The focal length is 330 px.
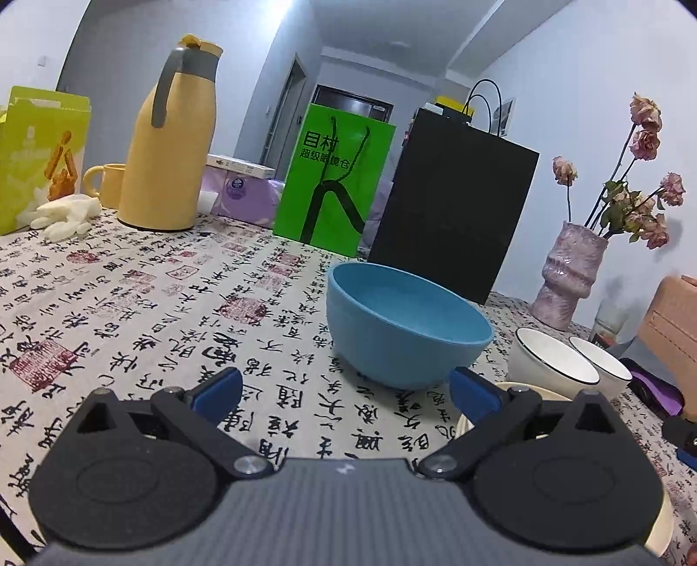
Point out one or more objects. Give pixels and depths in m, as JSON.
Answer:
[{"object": "worktop", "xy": [130, 305], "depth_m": 0.252}, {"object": "yellow flask", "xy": [167, 144], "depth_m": 0.404}]

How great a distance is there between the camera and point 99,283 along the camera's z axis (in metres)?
0.262

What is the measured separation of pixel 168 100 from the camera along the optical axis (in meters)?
0.373

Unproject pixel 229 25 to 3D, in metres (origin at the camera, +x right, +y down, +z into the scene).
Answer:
(-1.126, -2.536, 2.190)

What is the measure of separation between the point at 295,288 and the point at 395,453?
26.8 centimetres

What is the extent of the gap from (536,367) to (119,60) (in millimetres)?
4200

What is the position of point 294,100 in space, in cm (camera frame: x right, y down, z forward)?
(-72.2, -262.6, 392.3)

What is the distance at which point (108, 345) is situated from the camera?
0.196 m

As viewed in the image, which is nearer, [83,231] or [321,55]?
[83,231]

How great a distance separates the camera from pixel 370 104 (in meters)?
4.532

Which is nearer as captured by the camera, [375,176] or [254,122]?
[375,176]

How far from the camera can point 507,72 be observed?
213.5 cm

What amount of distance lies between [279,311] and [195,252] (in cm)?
17.6

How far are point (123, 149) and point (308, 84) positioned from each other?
2862mm

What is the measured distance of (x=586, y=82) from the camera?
3.496 feet

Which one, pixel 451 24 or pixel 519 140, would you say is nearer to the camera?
pixel 519 140

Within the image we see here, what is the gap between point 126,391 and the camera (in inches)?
6.55

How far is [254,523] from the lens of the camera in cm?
4.2
